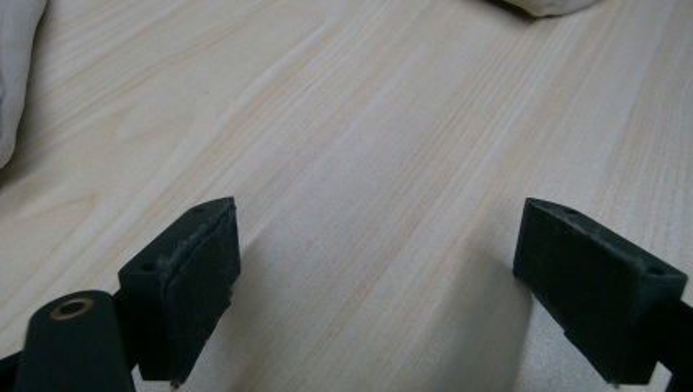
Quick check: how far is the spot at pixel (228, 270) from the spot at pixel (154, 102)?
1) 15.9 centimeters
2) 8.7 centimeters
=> 2
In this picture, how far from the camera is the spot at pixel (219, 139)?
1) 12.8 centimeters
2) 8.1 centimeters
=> 1
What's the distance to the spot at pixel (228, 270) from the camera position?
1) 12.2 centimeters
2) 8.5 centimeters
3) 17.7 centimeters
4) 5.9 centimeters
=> 2
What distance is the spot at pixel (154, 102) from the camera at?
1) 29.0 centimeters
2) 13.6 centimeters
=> 2
